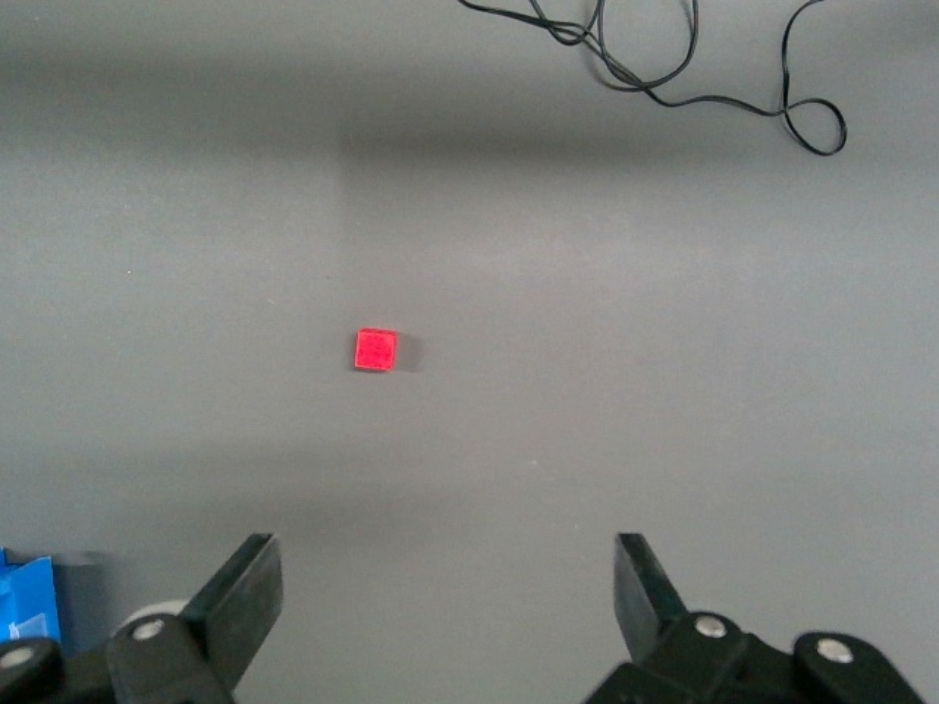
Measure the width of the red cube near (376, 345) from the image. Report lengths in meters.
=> About 0.039 m.
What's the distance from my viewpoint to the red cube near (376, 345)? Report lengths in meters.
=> About 0.562 m.
